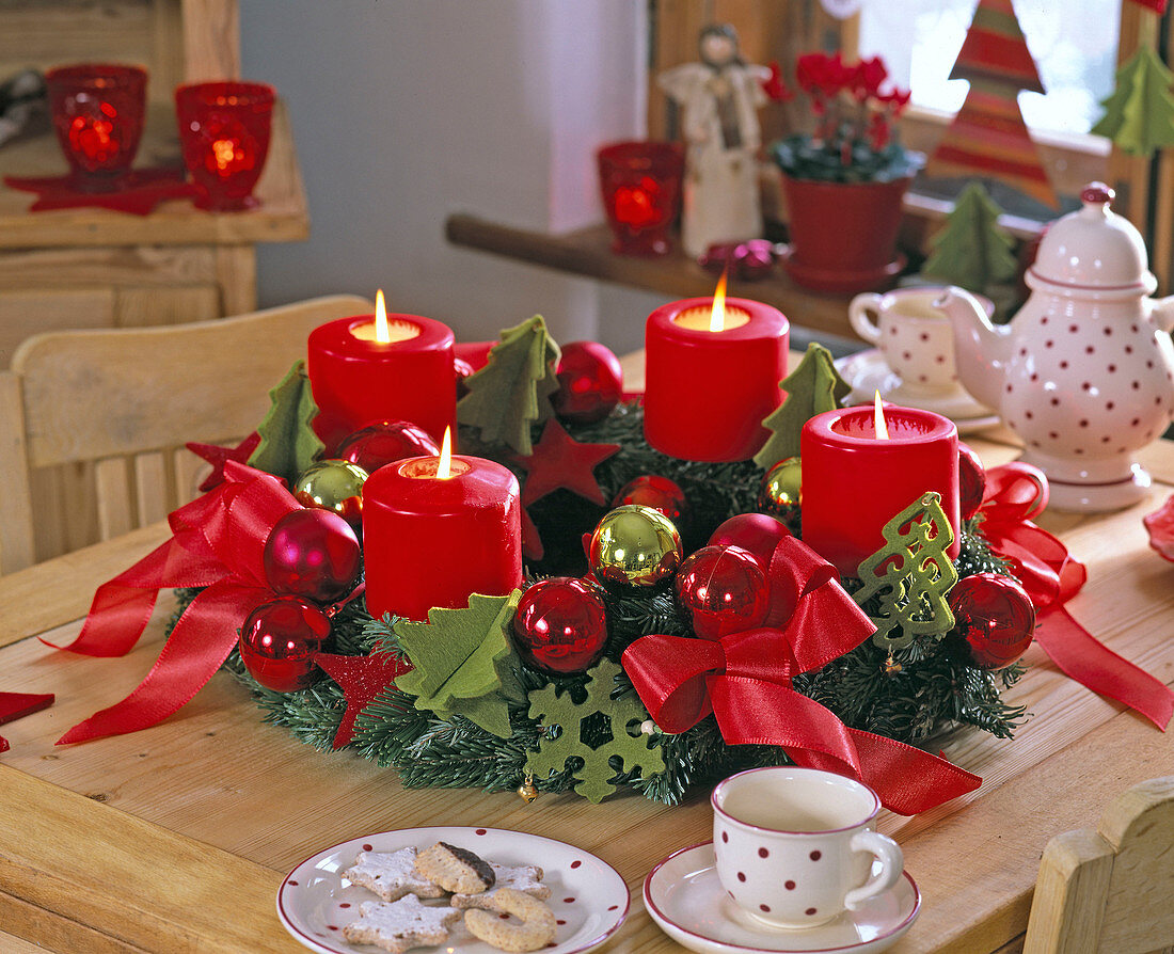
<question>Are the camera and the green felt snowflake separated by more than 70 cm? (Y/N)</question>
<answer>Y</answer>
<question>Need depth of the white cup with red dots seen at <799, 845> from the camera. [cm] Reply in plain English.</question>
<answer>Its depth is about 103 cm.</answer>
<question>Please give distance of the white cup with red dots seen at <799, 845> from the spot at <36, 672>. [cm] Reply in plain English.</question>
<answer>They're about 53 cm apart.</answer>
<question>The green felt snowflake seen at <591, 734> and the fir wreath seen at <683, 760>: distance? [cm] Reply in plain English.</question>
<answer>roughly 5 cm</answer>
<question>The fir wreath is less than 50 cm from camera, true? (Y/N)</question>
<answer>N</answer>
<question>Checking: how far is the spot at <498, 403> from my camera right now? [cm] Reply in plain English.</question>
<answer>Approximately 141 cm.</answer>
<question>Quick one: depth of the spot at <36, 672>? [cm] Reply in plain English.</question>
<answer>134 cm or so.</answer>
